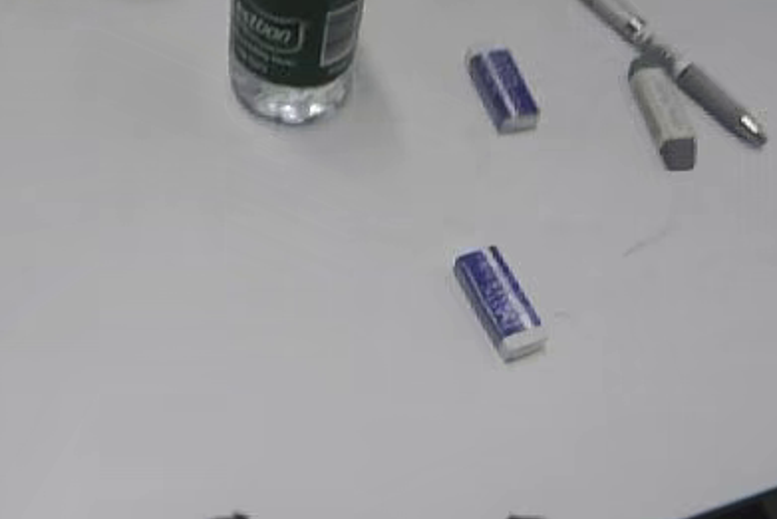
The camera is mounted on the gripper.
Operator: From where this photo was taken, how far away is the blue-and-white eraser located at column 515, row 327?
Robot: Around 40.7 cm
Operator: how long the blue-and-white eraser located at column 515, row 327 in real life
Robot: Around 5.1 cm
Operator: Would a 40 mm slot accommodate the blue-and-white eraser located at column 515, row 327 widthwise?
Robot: Yes
